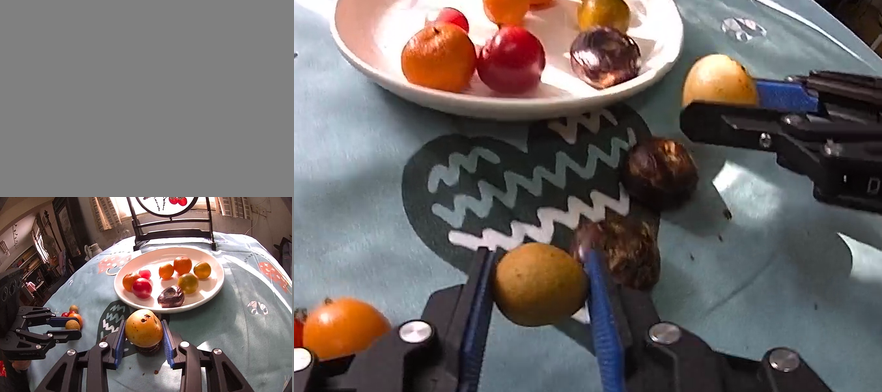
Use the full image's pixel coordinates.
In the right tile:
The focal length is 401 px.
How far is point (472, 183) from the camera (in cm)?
20.1
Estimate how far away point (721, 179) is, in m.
0.222
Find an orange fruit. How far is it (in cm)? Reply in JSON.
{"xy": [340, 326], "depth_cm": 12.0}
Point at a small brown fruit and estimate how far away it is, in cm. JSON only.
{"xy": [538, 283], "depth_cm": 10.3}
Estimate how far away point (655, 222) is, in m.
0.201
